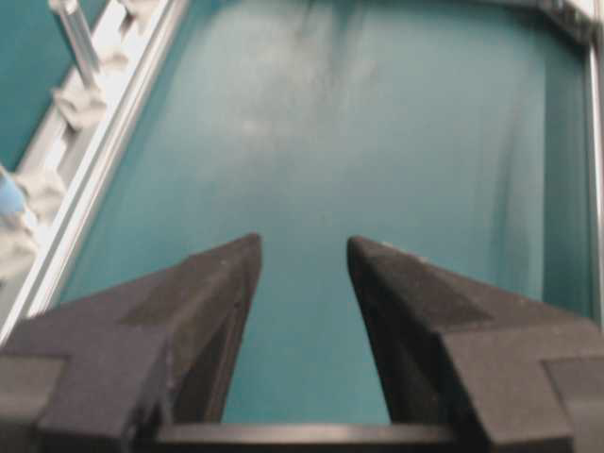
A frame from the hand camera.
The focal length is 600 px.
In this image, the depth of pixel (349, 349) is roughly 26.3 centimeters.
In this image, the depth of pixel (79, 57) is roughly 27.7 centimeters.
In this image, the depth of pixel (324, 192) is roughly 30.2 centimeters.
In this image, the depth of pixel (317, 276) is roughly 28.0 centimeters.
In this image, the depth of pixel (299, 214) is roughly 29.6 centimeters.
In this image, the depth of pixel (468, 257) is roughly 28.6 centimeters.
